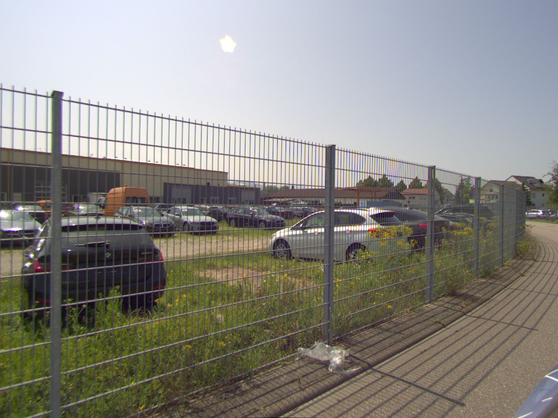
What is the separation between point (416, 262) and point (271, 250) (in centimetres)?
479

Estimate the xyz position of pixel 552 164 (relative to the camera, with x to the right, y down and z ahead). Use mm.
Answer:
(57699, -9071, 73057)

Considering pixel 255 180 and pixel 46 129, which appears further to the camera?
pixel 255 180

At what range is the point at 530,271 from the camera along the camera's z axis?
842 centimetres

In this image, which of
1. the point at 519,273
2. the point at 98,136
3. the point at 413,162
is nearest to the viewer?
the point at 98,136

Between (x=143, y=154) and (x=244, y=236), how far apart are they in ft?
52.3

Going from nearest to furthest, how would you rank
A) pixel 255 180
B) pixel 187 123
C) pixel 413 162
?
1. pixel 187 123
2. pixel 255 180
3. pixel 413 162

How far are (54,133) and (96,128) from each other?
23 centimetres

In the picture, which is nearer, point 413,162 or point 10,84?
point 10,84

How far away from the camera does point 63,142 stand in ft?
6.71

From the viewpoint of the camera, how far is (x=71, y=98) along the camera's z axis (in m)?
2.05

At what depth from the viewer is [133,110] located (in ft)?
7.59

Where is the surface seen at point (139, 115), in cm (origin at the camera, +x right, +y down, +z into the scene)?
(-93, -60, 229)

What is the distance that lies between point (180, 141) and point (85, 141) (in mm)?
621

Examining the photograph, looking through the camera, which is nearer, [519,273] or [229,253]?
[519,273]

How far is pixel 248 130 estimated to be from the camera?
298 centimetres

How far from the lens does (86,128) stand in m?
2.13

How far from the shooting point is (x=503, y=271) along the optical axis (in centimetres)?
807

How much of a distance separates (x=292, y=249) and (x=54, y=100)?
8665mm

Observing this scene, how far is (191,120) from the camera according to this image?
257 cm

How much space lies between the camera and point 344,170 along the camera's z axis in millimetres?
3792

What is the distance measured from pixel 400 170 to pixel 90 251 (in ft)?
13.5

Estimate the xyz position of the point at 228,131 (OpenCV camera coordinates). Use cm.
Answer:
(-41, -61, 282)
